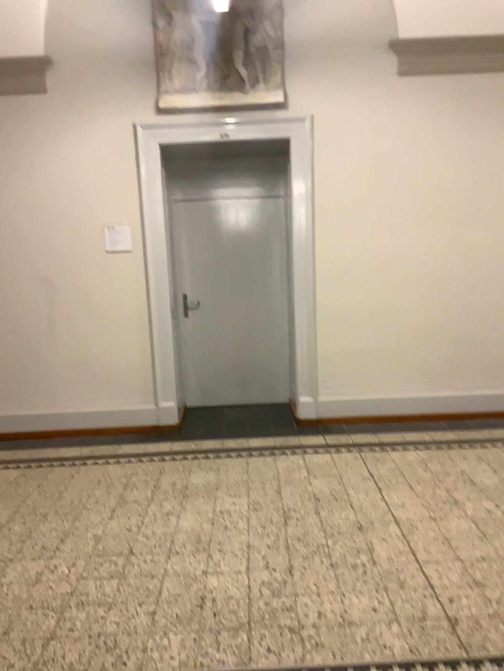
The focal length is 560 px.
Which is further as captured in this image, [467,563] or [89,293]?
[89,293]

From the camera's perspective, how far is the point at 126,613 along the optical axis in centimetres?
237

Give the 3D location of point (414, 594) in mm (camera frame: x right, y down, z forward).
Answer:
(709, 1156, 2422)

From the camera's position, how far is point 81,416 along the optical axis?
4.70m

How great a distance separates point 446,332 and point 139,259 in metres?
2.60

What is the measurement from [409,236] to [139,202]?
86.3 inches

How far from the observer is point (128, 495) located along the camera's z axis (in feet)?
11.7

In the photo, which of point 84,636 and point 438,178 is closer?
point 84,636

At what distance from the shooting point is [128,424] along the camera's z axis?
4699mm

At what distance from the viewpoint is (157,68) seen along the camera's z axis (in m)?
4.30

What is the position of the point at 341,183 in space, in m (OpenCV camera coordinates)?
(0.72, -1.16, 4.48)

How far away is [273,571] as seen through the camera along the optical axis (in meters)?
2.62

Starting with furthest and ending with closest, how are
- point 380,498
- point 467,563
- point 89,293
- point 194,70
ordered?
point 89,293, point 194,70, point 380,498, point 467,563

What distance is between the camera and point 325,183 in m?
4.49

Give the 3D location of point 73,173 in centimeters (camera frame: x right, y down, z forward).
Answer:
(-141, -124, 446)

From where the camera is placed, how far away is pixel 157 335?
4.62 m

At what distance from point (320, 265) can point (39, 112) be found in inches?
99.3

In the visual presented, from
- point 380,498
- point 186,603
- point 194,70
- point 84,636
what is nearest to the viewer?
point 84,636

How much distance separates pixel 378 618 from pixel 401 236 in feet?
10.0

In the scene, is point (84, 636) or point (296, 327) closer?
point (84, 636)

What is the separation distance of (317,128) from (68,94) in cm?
197

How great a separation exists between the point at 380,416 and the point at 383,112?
2.47 metres

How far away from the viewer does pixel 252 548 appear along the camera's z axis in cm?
284
